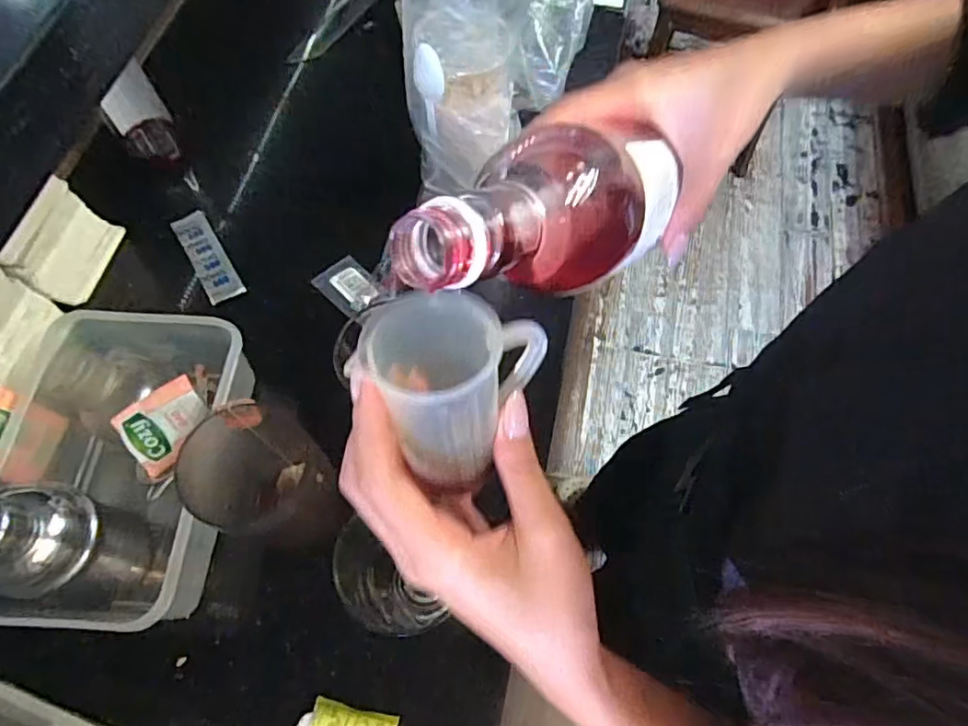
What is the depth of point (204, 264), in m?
0.60
